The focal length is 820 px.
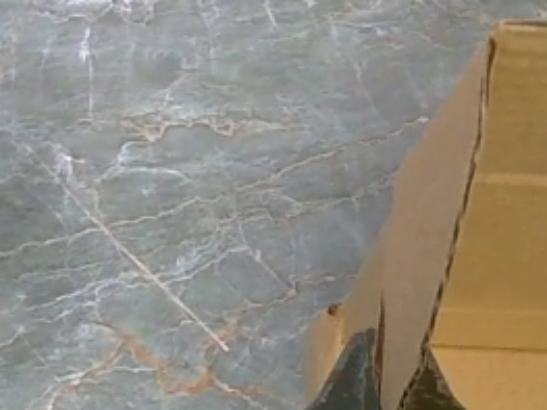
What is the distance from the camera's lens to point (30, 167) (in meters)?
0.274

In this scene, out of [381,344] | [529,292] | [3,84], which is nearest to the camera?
[381,344]

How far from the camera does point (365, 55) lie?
28.7cm

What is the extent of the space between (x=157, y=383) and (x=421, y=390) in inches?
6.12

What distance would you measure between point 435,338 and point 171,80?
0.405ft

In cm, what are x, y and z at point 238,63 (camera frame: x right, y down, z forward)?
(-1.1, -4.8, 28.5)

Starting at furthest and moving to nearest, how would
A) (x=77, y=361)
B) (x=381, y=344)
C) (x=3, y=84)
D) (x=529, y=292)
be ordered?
(x=3, y=84), (x=77, y=361), (x=529, y=292), (x=381, y=344)

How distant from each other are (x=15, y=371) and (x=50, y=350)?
1.1 cm

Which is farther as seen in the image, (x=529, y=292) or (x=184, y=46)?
(x=184, y=46)

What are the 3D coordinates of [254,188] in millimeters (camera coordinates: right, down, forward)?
(-5, -5, 272)

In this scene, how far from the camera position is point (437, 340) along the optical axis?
0.240 meters

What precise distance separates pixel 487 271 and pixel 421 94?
115 millimetres

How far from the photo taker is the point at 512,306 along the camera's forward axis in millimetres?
203

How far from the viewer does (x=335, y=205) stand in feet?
0.889

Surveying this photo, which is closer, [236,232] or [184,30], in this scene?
[236,232]

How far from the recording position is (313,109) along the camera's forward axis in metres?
0.281

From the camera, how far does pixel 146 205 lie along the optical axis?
27.0 cm

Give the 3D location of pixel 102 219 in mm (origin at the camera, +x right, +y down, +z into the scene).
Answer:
(-53, 5, 269)

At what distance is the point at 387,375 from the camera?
0.389 ft

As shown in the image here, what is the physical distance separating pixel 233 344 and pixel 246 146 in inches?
2.58

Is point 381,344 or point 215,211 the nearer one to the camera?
point 381,344

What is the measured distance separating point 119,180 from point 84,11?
0.061m

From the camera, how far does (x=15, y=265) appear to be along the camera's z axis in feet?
0.867
